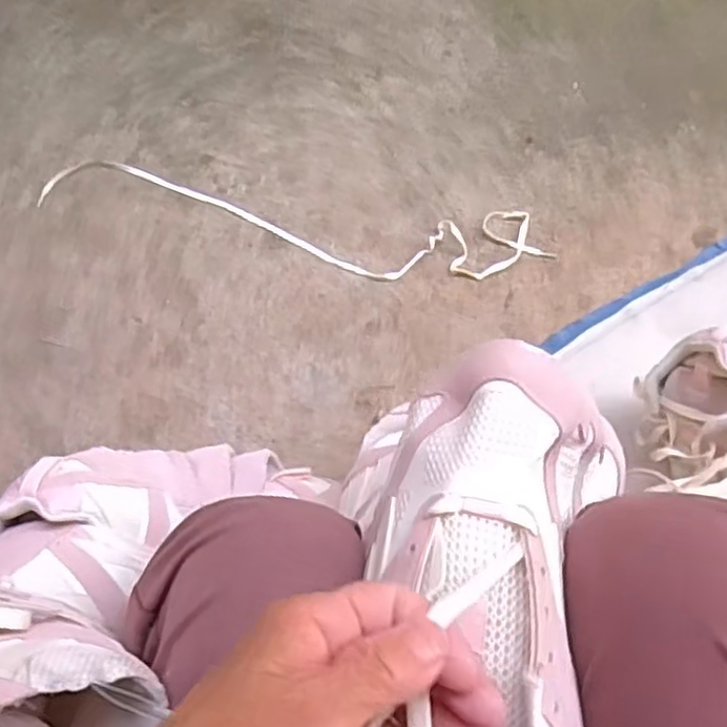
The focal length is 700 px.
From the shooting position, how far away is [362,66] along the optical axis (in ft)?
3.59

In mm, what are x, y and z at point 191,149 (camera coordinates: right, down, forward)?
(-251, -312, 1020)

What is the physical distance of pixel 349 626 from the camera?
23.9 centimetres

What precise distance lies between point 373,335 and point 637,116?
0.54 meters

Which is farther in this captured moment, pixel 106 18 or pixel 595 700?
pixel 106 18

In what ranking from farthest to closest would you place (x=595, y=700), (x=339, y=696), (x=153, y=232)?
(x=153, y=232) → (x=595, y=700) → (x=339, y=696)

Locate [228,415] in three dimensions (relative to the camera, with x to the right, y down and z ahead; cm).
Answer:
(-16.0, 6.2, 82.8)

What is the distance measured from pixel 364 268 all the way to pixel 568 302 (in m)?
0.27

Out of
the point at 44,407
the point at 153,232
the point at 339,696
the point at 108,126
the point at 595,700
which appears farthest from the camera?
the point at 108,126

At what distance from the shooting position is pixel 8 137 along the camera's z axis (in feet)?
3.36

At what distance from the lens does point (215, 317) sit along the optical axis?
0.88 m

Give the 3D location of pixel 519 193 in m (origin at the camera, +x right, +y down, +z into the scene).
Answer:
(0.215, -0.234, 0.965)

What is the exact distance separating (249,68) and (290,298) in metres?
0.43

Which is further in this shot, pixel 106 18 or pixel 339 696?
pixel 106 18

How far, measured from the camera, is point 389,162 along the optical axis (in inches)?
39.22

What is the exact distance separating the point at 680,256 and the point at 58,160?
0.87 m

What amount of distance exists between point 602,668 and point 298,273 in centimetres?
69.2

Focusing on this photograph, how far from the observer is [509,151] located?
1.00 metres

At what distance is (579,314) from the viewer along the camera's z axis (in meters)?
0.88

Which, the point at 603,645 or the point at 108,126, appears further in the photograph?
the point at 108,126

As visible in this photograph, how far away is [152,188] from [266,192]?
0.520 ft

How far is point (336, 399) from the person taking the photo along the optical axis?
83.4 cm

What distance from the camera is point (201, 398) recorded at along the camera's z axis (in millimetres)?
838
